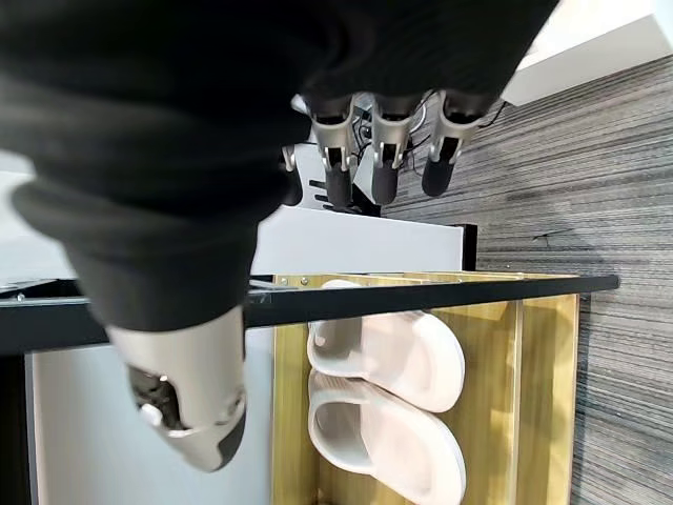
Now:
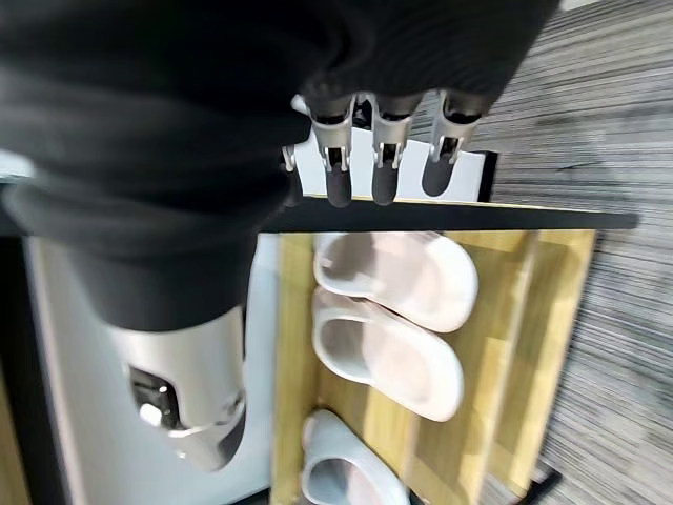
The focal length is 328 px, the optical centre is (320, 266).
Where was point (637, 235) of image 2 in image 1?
[621, 294]
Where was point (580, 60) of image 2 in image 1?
[536, 143]
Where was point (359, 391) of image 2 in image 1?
[360, 484]
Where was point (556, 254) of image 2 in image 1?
[545, 317]
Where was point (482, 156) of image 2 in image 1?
[461, 228]
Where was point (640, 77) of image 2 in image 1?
[593, 153]
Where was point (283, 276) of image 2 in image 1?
[277, 357]
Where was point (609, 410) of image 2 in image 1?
[632, 482]
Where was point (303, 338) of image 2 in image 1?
[299, 424]
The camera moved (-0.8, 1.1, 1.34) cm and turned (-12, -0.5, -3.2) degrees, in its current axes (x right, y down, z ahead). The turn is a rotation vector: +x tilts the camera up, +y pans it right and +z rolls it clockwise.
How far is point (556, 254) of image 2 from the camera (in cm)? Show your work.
Match in image 1: (545, 317)
Lens distortion: small
Without the rotation = (545, 317) rotated by (12, 0.5, 3.2) degrees = (545, 260)
Parallax in x = 545 - 556 = -11 px
Pixels from centre = 545 - 320 = 225 px
Depth = (focal length × move right - pixels from centre × move ahead) / parallax = (328 × (-0.8) - 225 × 1.34) / (-11) = (-262.4 - 301.5) / (-11) = -563.9 / (-11) = 51.3 cm
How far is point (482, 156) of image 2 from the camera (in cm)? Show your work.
Match in image 1: (461, 228)
Lens distortion: small
Without the rotation = (461, 228) rotated by (12, 0.5, 3.2) degrees = (475, 164)
Parallax in y = 164 - 156 = 8 px, too small to triangulate
Depth ≈ 69.3 cm
